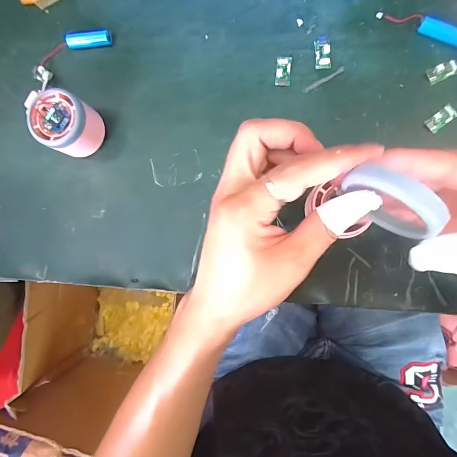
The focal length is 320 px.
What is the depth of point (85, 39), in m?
0.35
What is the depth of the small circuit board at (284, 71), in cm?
33.6
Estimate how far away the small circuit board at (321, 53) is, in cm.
33.1
